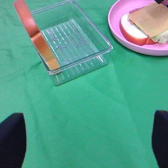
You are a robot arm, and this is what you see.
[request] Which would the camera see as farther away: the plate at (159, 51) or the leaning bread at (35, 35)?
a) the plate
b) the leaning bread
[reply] a)
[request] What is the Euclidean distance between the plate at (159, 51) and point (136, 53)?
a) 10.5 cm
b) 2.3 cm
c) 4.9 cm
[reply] c)
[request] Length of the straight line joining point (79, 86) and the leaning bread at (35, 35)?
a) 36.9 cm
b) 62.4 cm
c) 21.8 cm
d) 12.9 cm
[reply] d)
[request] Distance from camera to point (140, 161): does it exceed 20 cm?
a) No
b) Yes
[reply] b)
